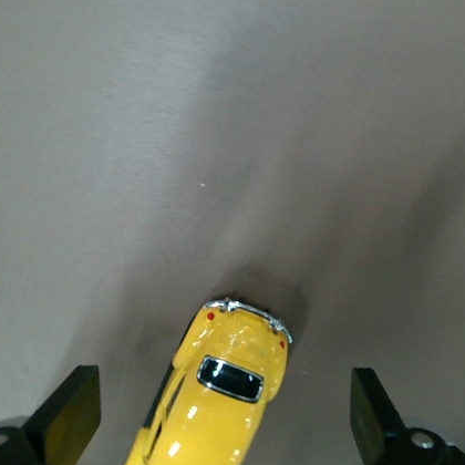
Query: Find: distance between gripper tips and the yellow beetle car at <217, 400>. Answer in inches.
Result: 0.5in
